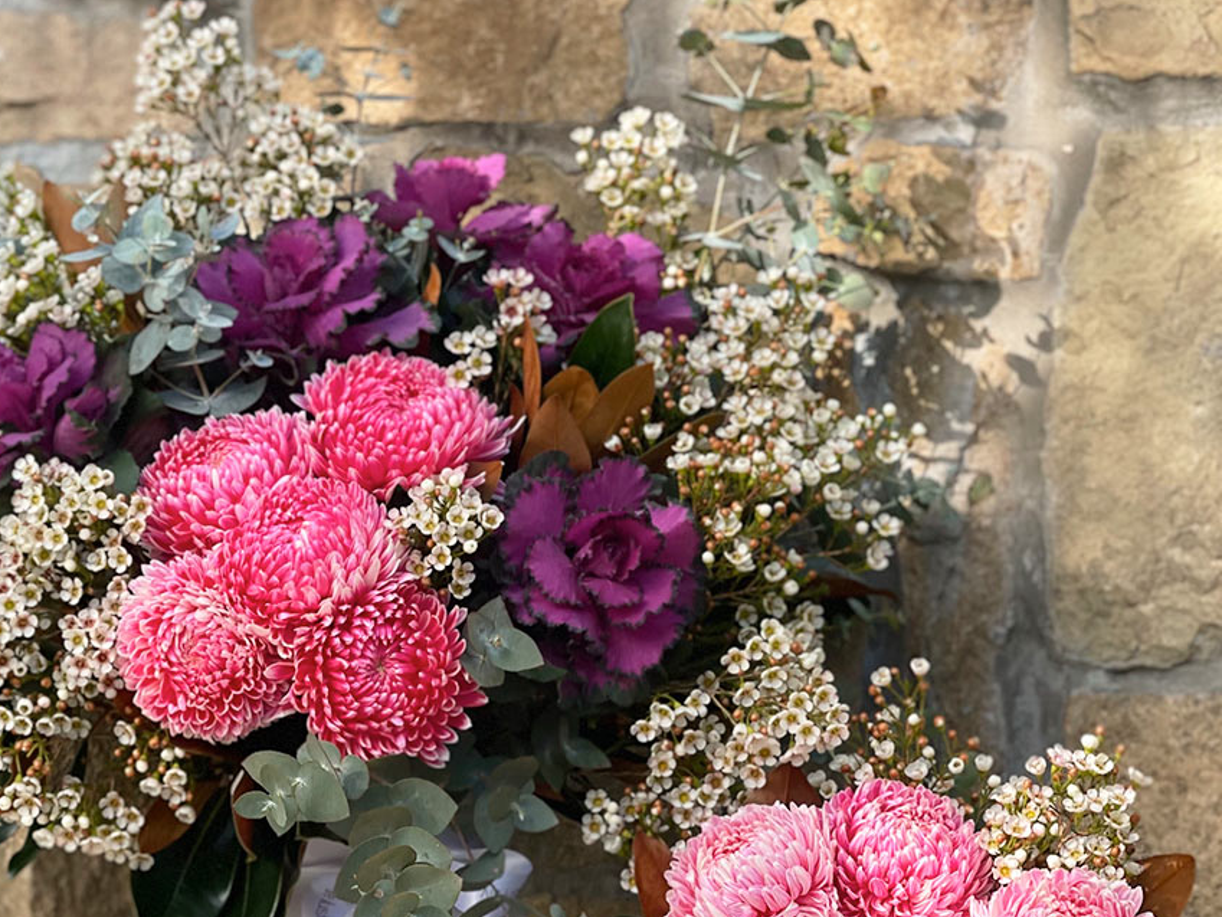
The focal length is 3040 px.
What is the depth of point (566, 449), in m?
1.494
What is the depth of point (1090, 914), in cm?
136.4
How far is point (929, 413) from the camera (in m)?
1.703
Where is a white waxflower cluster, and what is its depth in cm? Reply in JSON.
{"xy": [776, 436], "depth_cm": 154.0}
